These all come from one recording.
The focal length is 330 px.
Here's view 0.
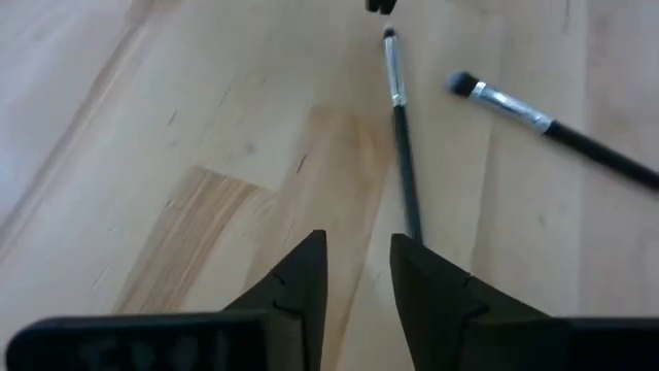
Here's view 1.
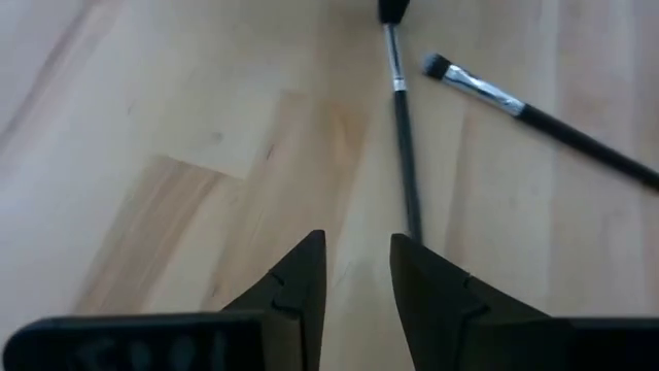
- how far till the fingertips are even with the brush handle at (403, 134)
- 5.1 cm forward.
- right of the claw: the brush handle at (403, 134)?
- yes
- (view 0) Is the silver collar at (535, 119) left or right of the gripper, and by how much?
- Approximately 8.8 cm right.
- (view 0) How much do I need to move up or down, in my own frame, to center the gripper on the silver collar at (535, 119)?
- Around 3.2 cm up, I think.
